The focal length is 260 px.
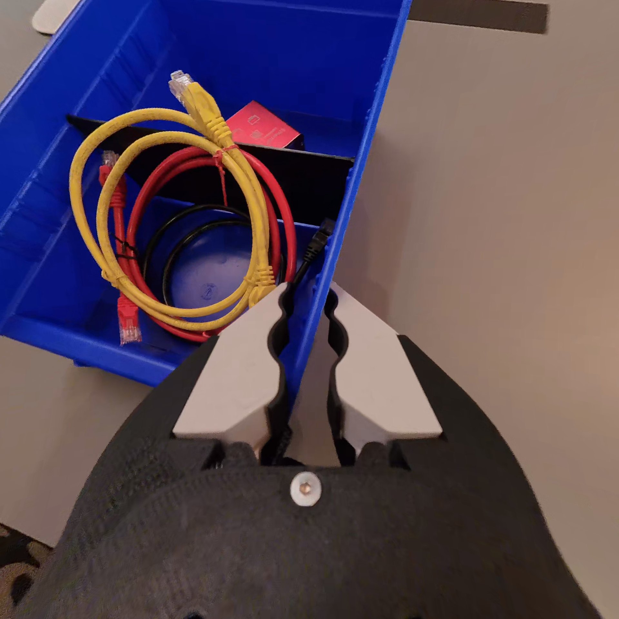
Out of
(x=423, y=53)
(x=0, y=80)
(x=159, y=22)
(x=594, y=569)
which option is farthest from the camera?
(x=0, y=80)

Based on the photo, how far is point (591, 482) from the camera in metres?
0.17

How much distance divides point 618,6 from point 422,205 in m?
0.33

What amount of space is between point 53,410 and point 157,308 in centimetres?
13.5

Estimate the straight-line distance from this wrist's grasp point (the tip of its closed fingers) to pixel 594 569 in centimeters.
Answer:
23.9

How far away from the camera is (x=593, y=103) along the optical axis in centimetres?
24.4

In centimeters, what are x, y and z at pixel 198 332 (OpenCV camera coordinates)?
(-8.1, 1.7, 19.0)

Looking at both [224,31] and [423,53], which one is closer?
[224,31]

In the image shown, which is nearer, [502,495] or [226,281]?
[502,495]

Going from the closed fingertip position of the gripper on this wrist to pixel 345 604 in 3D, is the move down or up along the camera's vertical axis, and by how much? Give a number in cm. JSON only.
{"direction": "down", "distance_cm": 5.7}

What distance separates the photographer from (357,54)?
0.21 m

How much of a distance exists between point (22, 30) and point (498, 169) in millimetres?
604

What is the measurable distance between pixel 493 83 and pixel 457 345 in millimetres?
271

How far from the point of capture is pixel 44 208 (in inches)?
6.94

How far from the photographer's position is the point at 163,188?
0.747 feet

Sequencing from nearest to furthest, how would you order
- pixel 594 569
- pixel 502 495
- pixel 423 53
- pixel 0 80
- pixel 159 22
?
pixel 502 495 → pixel 594 569 → pixel 159 22 → pixel 423 53 → pixel 0 80

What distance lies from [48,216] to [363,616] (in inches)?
10.18

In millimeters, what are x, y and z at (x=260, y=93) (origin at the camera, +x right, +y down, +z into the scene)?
(-47, -211, 253)

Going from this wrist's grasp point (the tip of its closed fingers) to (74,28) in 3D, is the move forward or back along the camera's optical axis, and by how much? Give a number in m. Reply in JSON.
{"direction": "forward", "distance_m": 0.019}

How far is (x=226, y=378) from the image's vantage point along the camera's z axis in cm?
7.7

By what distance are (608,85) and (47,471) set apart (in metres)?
0.59

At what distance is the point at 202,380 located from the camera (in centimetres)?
7.6

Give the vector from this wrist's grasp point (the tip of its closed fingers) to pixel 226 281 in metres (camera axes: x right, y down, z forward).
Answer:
(-0.070, -0.009, 0.066)

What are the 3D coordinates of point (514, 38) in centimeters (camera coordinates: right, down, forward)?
(21.7, -28.6, 27.4)

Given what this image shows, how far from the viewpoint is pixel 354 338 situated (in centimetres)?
9.3

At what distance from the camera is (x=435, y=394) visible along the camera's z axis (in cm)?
7.3

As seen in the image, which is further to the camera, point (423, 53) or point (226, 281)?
point (423, 53)
